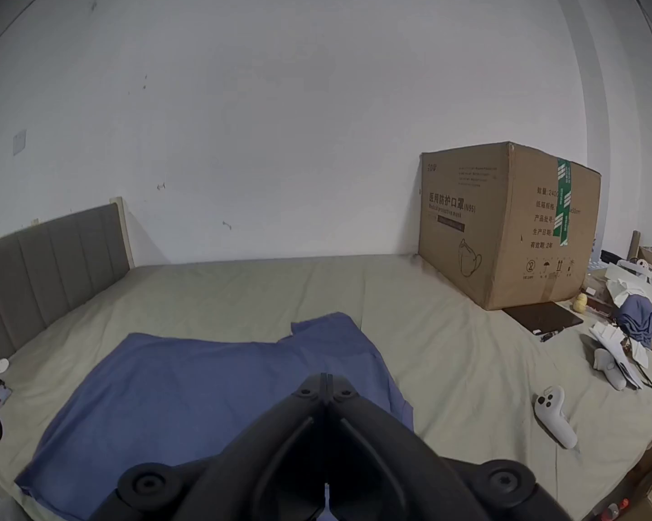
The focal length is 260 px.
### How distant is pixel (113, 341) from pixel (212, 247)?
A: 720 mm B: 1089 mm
A

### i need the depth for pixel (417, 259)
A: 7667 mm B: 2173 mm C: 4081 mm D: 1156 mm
D

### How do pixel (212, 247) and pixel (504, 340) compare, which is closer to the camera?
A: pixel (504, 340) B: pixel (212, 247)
A

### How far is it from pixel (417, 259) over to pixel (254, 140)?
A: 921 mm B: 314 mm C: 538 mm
A

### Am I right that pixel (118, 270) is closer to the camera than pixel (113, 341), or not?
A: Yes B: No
B

